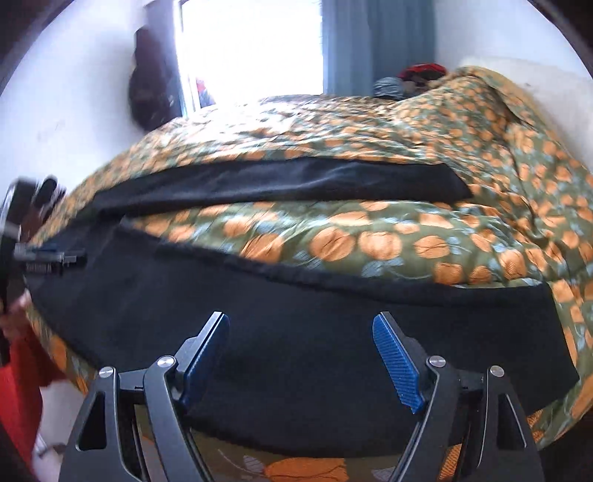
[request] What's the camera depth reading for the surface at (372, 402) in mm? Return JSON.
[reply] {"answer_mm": 107}
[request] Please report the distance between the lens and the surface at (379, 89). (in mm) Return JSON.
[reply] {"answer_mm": 1571}
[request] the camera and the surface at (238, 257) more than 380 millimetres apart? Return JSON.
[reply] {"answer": false}
